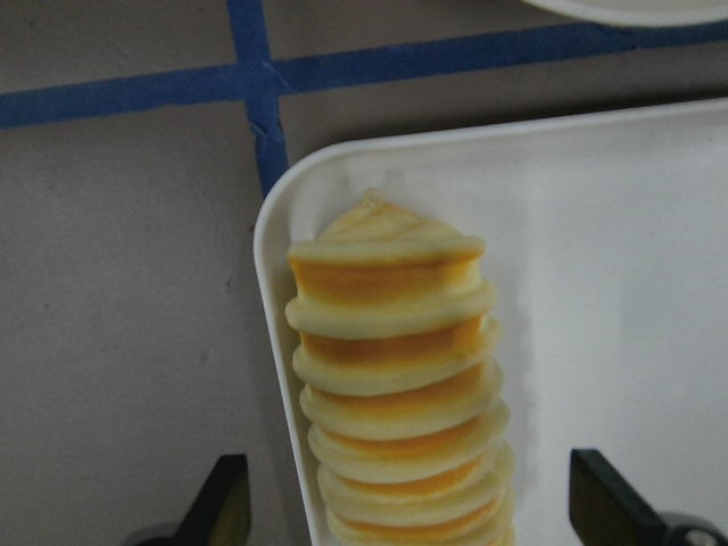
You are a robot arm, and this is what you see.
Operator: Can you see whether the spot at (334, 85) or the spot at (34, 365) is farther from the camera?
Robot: The spot at (34, 365).
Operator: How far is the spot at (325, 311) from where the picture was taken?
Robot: Around 14.7 cm.
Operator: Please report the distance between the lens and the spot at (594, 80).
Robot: Around 16.2 cm.
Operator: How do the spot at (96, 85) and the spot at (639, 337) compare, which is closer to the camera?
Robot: The spot at (96, 85).
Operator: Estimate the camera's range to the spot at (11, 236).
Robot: Around 17.2 cm.
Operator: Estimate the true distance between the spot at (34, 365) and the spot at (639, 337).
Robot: Around 21.9 cm.
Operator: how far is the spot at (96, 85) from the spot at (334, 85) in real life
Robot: Around 7.1 cm.
